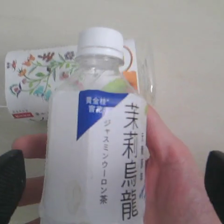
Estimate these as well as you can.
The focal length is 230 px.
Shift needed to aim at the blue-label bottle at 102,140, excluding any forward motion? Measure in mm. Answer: 7 mm to the left, 20 mm up
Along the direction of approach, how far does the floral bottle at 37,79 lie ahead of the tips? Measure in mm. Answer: 90 mm
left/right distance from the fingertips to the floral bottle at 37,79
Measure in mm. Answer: 66 mm to the left
